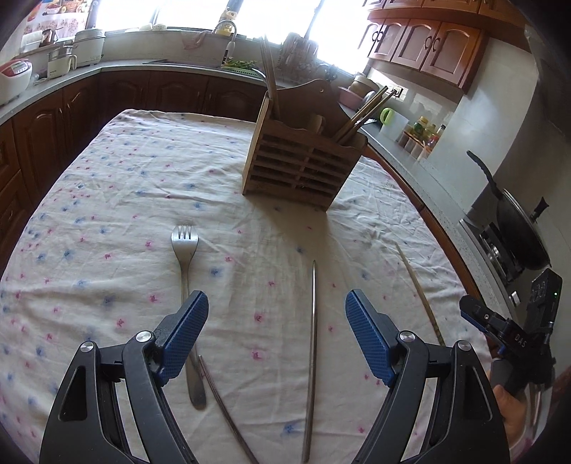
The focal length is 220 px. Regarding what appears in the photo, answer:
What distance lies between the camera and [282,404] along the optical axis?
0.14 metres

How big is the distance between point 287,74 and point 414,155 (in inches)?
41.03

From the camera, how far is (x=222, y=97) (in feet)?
3.42

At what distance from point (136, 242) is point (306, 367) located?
0.21m

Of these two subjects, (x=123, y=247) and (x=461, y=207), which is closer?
(x=123, y=247)

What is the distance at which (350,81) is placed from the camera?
4.542 ft

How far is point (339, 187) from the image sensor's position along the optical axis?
1.053ft

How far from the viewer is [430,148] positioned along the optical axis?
87.0 centimetres

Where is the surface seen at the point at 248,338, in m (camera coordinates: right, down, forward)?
(-0.023, 0.090, 0.175)

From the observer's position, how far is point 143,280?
175 millimetres

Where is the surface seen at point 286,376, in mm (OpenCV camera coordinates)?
(10, 121, 161)

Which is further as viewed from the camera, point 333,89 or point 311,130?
point 333,89

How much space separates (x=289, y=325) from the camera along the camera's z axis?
197 mm

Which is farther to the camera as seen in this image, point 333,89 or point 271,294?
point 333,89

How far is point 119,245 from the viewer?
0.19 meters

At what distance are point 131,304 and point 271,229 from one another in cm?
18.5

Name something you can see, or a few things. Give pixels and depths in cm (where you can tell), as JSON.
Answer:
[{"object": "wooden utensil holder", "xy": [303, 162], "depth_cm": 28.4}, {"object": "wok", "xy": [518, 228]}, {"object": "steel fork", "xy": [185, 262], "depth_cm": 19.7}, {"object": "bamboo chopstick", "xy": [421, 293], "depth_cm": 28.8}, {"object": "metal chopstick", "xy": [311, 357], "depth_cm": 18.0}, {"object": "flowered tablecloth", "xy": [107, 200], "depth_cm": 21.7}]

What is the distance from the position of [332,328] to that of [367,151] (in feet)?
2.64
